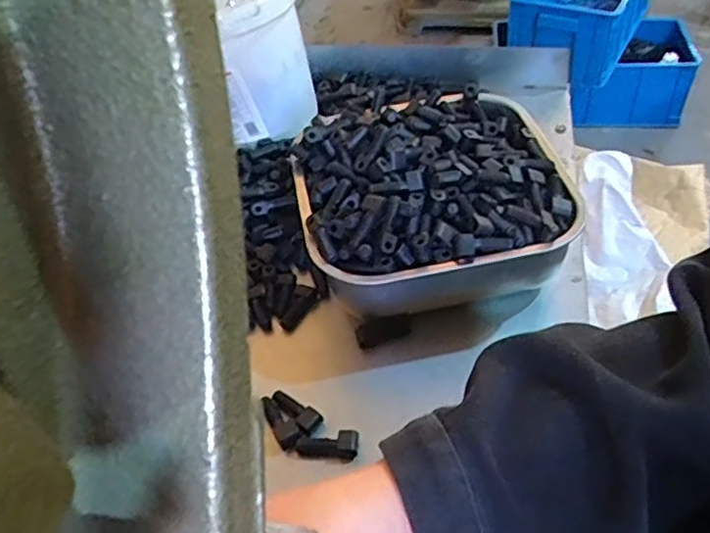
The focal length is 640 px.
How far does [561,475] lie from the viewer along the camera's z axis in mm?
272

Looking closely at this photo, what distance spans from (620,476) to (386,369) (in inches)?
6.60

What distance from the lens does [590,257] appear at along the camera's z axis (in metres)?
1.445

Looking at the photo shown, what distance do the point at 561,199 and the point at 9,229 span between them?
0.354 metres

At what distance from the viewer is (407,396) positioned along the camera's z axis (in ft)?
1.289

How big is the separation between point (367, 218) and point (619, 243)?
3.955ft

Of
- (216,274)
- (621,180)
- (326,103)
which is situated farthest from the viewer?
(621,180)

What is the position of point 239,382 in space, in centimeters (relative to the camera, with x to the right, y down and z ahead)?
(-2.1, 2.2, 12.0)

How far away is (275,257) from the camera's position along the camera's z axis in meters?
0.467

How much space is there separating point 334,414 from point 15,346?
29.3 cm

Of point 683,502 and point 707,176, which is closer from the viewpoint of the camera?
point 683,502

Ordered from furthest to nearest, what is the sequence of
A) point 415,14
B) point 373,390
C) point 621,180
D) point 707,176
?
point 415,14 → point 707,176 → point 621,180 → point 373,390

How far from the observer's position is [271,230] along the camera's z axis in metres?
0.476

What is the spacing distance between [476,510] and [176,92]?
0.729 ft

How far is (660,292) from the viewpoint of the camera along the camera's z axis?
1306mm

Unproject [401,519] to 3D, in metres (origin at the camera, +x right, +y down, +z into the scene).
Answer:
(0.019, 0.103, 0.260)

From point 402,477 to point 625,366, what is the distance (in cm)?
12.4

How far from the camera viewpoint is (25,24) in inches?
3.79

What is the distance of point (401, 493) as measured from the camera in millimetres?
262

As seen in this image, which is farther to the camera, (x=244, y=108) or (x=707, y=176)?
(x=707, y=176)

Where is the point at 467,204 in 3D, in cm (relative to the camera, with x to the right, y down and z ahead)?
(7.0, -3.9, 39.7)

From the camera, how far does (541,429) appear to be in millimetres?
283

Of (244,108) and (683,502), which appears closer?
(683,502)
